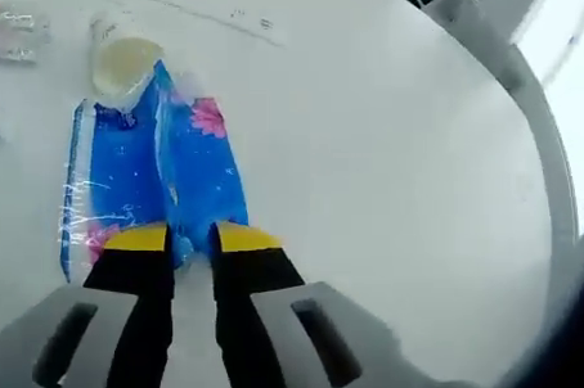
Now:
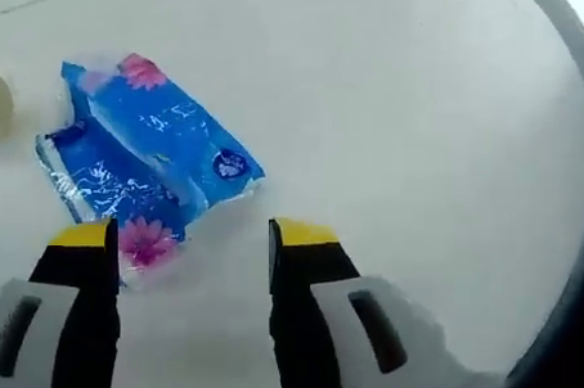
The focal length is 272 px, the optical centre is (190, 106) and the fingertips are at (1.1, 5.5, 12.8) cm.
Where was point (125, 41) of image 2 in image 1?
[211, 82]
